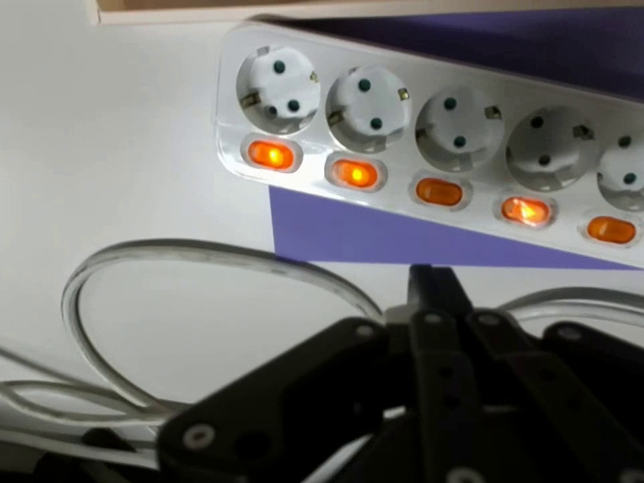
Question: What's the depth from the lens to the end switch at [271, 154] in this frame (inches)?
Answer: 9.5 inches

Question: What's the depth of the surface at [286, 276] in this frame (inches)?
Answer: 12.1 inches

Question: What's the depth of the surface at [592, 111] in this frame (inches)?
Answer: 8.2 inches

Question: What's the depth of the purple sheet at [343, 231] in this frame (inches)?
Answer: 11.3 inches

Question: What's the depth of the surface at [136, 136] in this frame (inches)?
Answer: 11.0 inches

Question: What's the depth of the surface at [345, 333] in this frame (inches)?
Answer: 4.5 inches

